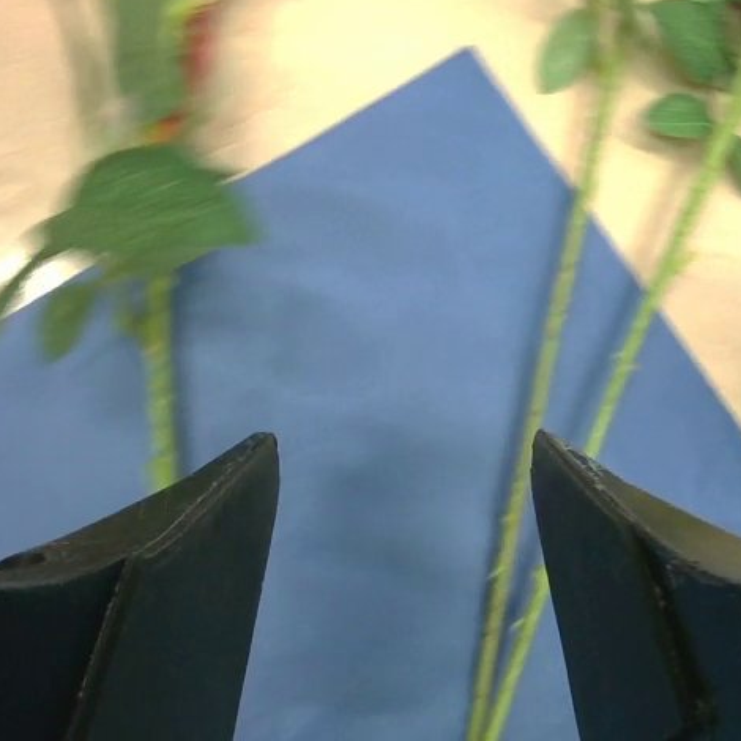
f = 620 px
1. Find the left/right offset of the broad leaf at [571, 43] relative to the tips of the gripper.
Should be 64 mm right.
2. How far forward must the end effector still travel before its fingertips draw level with the thin green stem at [612, 63]?
About 166 mm, forward only.
3. Should the end effector go left or right so it's aligned with the thin green stem at [612, 63]?
I'm going with right.
4. What's the remaining forward stroke to the broad leaf at [571, 43]?
The broad leaf at [571, 43]: 170 mm.
